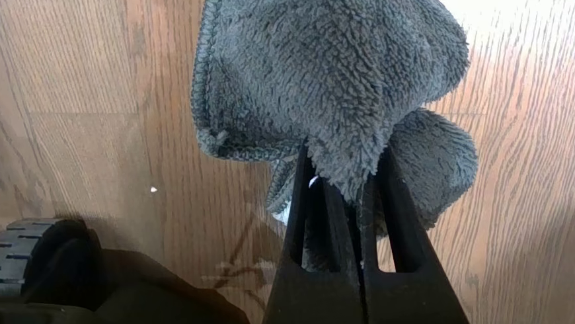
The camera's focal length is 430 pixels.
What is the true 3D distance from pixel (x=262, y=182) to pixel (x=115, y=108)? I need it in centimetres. 18.2 cm
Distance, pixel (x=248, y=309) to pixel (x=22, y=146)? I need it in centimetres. 34.6 cm
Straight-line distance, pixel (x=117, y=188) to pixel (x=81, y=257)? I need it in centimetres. 9.2 cm
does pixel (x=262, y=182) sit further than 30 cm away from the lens yes
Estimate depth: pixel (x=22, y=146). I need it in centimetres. 51.3 cm
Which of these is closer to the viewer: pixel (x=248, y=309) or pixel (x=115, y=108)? pixel (x=115, y=108)
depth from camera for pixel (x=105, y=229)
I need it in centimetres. 55.4 cm
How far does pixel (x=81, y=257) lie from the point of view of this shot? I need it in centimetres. 52.3 cm
